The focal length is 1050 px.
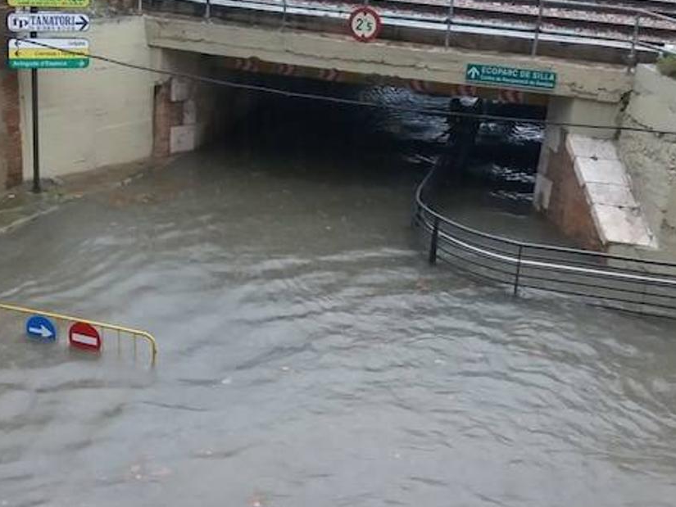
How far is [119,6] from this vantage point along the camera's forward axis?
19207mm

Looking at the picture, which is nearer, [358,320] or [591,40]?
[358,320]

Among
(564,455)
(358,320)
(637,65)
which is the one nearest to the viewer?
(564,455)

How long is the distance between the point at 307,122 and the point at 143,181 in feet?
20.8

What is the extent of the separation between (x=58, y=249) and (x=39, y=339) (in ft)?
10.7

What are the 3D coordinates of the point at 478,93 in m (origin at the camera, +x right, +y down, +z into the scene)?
(2.43, -2.80, 18.85)

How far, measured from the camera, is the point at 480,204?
19.8 meters

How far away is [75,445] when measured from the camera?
1090 cm

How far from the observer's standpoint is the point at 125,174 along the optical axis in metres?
19.6

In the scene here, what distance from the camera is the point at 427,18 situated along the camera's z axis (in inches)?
754

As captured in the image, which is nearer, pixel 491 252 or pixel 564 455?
pixel 564 455

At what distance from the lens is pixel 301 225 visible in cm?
1808

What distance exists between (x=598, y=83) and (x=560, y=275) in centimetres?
353

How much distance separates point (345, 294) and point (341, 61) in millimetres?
5246

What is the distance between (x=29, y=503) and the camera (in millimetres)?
9843

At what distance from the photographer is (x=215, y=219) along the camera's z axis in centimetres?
1791

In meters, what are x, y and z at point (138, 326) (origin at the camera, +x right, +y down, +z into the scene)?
(-2.64, 0.96, 13.67)

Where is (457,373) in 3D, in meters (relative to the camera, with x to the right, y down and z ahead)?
(1.50, 1.51, 13.39)

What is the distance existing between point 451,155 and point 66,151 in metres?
8.00

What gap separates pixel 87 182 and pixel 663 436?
36.5 ft

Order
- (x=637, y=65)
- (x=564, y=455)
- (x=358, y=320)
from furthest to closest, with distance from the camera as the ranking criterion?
(x=637, y=65) > (x=358, y=320) > (x=564, y=455)

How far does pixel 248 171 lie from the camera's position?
20706 millimetres

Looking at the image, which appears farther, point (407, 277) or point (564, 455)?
point (407, 277)
